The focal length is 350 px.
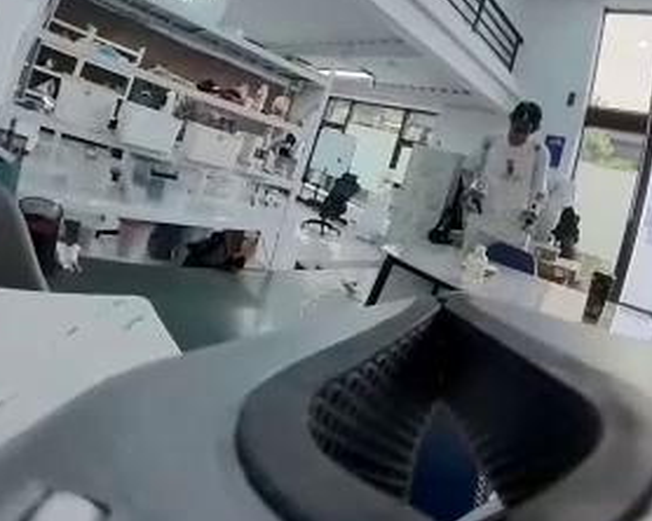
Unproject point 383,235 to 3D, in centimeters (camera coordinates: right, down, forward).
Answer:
(91.3, -37.9, 585.6)

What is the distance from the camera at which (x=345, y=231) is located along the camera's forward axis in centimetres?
637.0

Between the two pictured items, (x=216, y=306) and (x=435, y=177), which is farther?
(x=435, y=177)

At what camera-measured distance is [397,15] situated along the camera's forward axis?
2.502 m

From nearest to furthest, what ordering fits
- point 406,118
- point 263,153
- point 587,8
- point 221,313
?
point 221,313 → point 263,153 → point 587,8 → point 406,118

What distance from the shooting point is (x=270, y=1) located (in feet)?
10.897

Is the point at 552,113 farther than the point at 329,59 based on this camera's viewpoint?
No

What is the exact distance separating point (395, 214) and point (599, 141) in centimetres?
327.6

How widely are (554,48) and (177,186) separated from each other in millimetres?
5070

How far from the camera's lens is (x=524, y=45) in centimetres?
404.5

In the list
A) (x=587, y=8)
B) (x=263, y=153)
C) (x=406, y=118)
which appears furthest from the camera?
(x=406, y=118)

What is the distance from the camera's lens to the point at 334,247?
17.026 ft

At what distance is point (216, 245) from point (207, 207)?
0.298 metres

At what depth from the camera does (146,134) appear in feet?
6.623

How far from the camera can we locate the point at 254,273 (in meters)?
2.949

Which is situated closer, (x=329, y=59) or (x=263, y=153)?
(x=263, y=153)

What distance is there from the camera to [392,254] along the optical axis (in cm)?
159.6

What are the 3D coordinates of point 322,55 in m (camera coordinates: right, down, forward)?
(-0.200, -2.936, 4.715)

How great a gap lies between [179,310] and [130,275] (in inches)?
17.19

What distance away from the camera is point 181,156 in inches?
88.22

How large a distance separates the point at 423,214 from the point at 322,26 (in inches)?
119.33

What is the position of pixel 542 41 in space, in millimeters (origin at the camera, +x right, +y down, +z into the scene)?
(3095, -3114, 3812)

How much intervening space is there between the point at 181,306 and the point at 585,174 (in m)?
4.713
